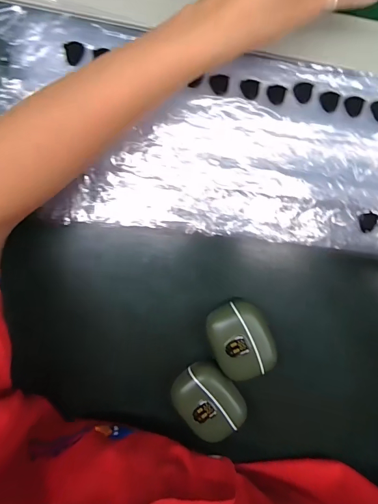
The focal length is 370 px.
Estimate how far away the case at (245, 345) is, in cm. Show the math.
Edges: (225, 303), (257, 377)
Real span ≈ 6.3 cm
Apparent span = √((257 - 225)² + (377 - 303)²) = 81 px
Depth = focal length · real span / apparent span = 370 · 6.3 / 81 = 28.8 cm
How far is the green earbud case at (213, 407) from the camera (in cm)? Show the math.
Edges: (184, 370), (234, 433)
Real span ≈ 6.3 cm
Apparent span = √((234 - 184)² + (433 - 370)²) = 80 px
Depth = focal length · real span / apparent span = 370 · 6.3 / 80 = 29.1 cm
